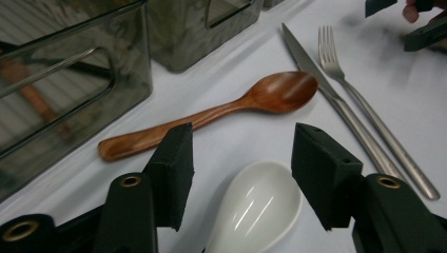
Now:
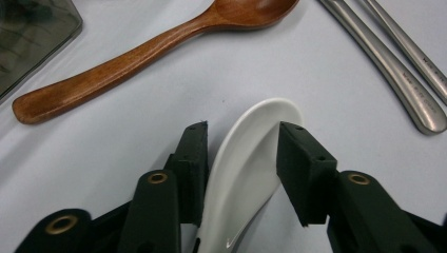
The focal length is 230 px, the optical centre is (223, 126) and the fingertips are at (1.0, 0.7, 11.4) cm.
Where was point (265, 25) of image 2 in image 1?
[286, 112]
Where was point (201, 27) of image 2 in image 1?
[240, 107]
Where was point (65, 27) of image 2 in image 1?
[141, 93]
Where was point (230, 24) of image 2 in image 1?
[260, 108]
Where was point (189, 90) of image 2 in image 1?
[225, 153]
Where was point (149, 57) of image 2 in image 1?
[200, 124]
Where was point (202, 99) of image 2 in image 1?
[234, 162]
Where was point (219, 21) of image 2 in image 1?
[253, 105]
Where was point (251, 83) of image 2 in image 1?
[271, 155]
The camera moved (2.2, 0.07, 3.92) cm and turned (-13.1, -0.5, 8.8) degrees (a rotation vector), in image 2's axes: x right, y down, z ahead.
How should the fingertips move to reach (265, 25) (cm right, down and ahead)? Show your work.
Match in image 1: (286, 112)
Lens distortion: small
Without the rotation = (286, 112) rotated by (13.1, 0.5, -8.8) degrees = (284, 47)
Disparity in y = 47 - 25 = 22 px
Pixels from centre = 47 - 126 = -79 px
Depth = (focal length × move down - pixels from centre × move ahead) / disparity = (230 × 0.07 - (-79) × 3.92) / 22 = (16.1 - (-309.68)) / 22 = 325.78 / 22 = 14.8 cm
Right of the camera = (x - centre x) × depth / focal length = (265 - 223) × 14.8 / 230 = 2.7 cm
Down from the camera = (y - centre y) × depth / focal length = (25 - 126) × 14.8 / 230 = -6.5 cm
From the fingertips = (right, down, depth) - fingertips = (2.7, -6.5, 14.8) - (1.0, 0.7, 11.4) = (1.7, -7.2, 3.4) cm
Between the fingers? no
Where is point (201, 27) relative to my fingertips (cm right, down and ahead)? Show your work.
Match in image 1: (240, 107)
Lens distortion: small
Without the rotation = (240, 107) rotated by (13.1, 0.5, -8.8) degrees = (235, 50)
Disparity in x = 235 - 201 = 34 px
Pixels from centre = 235 - 223 = 12 px
Depth = (focal length × move right - pixels from centre × move ahead) / disparity = (230 × 2.2 - 12 × 3.92) / 34 = (506 - 47.04) / 34 = 458.96 / 34 = 13.5 cm
Right of the camera = (x - centre x) × depth / focal length = (201 - 223) × 13.5 / 230 = -1.3 cm
Down from the camera = (y - centre y) × depth / focal length = (27 - 126) × 13.5 / 230 = -5.8 cm
From the fingertips = (right, down, depth) - fingertips = (-1.3, -5.8, 13.5) - (1.0, 0.7, 11.4) = (-2.3, -6.5, 2.1) cm
Between the fingers? no
